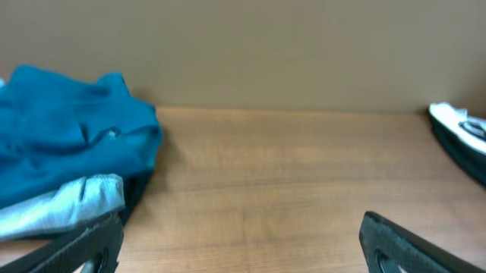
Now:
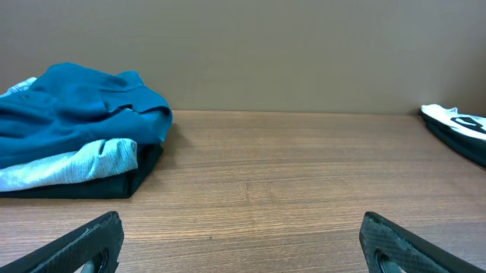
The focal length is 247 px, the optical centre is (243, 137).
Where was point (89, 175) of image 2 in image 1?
[71, 222]
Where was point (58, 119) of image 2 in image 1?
[28, 156]
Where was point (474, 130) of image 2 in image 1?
[480, 139]
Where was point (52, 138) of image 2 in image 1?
[23, 183]
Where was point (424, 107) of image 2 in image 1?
[432, 106]
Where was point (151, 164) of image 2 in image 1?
[139, 192]
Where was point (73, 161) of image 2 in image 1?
[50, 210]
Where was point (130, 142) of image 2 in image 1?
[115, 181]
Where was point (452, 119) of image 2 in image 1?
[459, 124]
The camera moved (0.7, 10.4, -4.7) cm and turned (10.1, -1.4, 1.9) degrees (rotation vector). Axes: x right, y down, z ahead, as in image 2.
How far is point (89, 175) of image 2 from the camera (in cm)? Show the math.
In image 1: (71, 222)
Lens distortion: small
Without the rotation = (71, 222) rotated by (-10.1, 1.4, -1.9) degrees = (70, 279)
Parallax in y = 279 - 175 = 104 px
Pixels from centre = 279 - 137 = 142 px
Depth = (focal length · move down - pixels from centre · move ahead) / parallax = (247 · 10.4 - 142 · (-4.7)) / 104 = (2568.8 - (-667.4)) / 104 = 3236.2 / 104 = 31.1 cm
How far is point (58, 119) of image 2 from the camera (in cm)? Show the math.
In image 1: (28, 156)
Lens distortion: small
Without the rotation = (28, 156) rotated by (-10.1, 1.4, -1.9) degrees = (33, 207)
Parallax in y = 207 - 119 = 88 px
Pixels from centre = 207 - 137 = 70 px
Depth = (focal length · move down - pixels from centre · move ahead) / parallax = (247 · 10.4 - 70 · (-4.7)) / 88 = (2568.8 - (-329)) / 88 = 2897.8 / 88 = 32.9 cm
